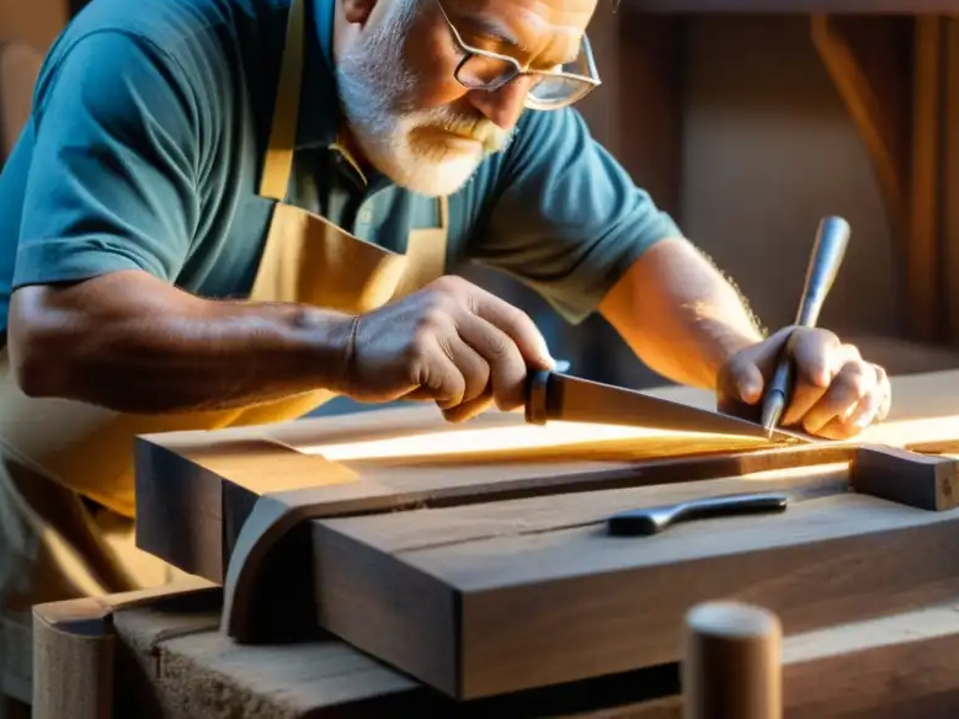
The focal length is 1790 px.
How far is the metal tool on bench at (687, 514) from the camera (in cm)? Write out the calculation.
Edges: (606, 528), (788, 499)
Real span ≈ 17.4 cm
Span in the image = √((788 - 606)² + (528 - 499)²) = 184 px
Depth = focal length × real span / span in the image = 1790 × 17.4 / 184 = 169.3 cm
